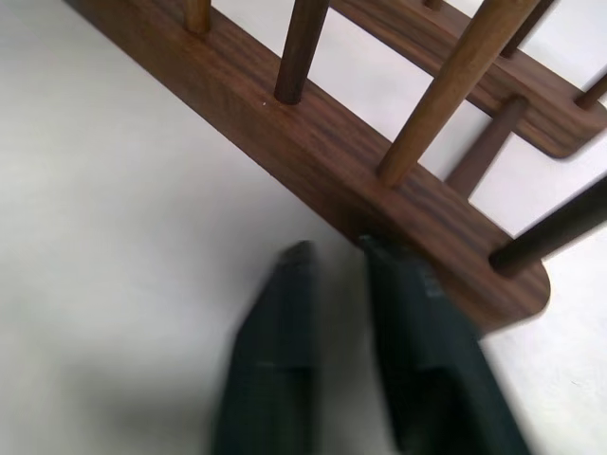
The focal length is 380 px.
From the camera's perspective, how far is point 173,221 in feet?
0.363

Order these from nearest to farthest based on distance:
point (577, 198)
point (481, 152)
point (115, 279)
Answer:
point (577, 198) → point (115, 279) → point (481, 152)

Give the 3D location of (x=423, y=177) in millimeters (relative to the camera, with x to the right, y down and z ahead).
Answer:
(35, -14, 103)

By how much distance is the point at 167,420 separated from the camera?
0.275ft

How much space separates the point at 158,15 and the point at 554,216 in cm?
12.6

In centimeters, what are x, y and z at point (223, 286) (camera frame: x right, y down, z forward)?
(-2.1, 1.6, 10.3)

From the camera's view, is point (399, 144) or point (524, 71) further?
point (524, 71)

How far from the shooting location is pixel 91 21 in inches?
5.62

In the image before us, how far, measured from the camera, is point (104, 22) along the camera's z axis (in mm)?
137

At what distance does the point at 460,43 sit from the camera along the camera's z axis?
7.3 cm

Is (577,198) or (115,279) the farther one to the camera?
(115,279)

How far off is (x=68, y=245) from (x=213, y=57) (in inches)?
2.68

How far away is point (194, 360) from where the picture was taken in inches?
3.63

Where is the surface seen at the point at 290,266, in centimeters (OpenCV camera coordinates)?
(-0.2, 0.8, 7.9)

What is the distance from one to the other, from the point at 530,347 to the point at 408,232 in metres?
0.055

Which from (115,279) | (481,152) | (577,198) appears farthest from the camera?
(481,152)

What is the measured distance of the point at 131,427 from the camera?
8.2 centimetres

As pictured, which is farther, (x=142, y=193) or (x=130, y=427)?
(x=142, y=193)

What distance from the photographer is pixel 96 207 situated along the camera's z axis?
107 mm

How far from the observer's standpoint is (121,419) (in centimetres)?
8.2

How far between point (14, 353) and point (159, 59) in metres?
0.096

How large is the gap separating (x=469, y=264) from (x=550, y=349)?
0.046 metres

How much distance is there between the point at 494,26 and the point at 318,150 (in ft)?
0.159
